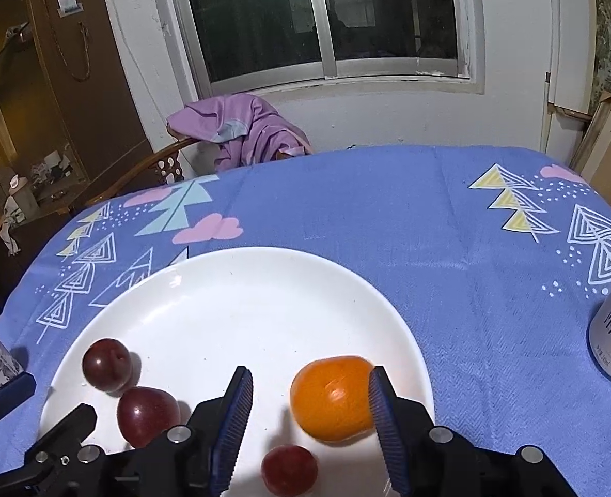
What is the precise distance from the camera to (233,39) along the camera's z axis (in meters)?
1.107

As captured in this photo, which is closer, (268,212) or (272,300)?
(272,300)

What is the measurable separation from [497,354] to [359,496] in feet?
0.413

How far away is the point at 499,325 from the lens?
19.0 centimetres

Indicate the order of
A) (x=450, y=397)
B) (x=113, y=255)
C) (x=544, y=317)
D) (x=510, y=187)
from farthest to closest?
(x=113, y=255)
(x=510, y=187)
(x=544, y=317)
(x=450, y=397)

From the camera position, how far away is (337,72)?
1.127 metres

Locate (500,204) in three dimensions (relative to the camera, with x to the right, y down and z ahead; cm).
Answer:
(20.7, -5.4, 29.4)

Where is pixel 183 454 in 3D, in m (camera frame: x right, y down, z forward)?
(-0.031, 0.050, 0.062)

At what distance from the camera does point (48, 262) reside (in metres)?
0.387

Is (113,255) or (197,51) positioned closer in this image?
(113,255)

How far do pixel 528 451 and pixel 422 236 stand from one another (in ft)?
0.774

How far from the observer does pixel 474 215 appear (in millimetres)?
287

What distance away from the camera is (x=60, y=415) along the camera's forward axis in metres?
0.154

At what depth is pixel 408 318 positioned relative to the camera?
211 millimetres

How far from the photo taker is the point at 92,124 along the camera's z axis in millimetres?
907

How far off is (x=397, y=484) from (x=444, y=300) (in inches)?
6.95

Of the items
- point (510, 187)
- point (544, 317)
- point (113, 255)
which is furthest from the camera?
point (113, 255)

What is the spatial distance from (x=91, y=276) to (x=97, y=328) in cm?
16.3

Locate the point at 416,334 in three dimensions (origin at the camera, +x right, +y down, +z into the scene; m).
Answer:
(0.075, 0.056, 0.200)

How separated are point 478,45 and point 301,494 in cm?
135.5

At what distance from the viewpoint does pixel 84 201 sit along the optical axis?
87.1 cm

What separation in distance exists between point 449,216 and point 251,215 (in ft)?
0.678

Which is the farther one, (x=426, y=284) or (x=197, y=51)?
(x=197, y=51)
